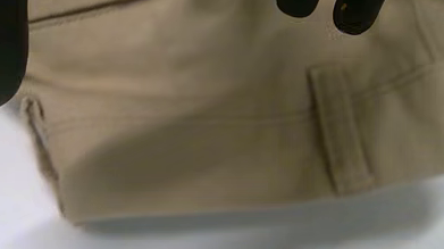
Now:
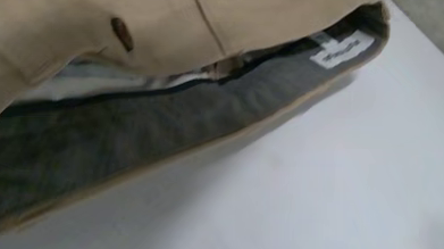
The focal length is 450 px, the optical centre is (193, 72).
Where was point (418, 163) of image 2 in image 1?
out of view
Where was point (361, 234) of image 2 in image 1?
out of view
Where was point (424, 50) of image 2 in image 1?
out of view
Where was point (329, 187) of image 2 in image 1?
out of view
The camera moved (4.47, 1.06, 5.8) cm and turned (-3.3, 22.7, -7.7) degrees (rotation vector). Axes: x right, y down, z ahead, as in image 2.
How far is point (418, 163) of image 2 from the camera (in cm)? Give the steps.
In image 1: out of view, so can't triangulate
Depth by eye ≈ 35.7 cm
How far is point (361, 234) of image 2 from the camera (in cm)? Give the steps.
In image 1: out of view, so can't triangulate
Depth by eye ≈ 26.0 cm
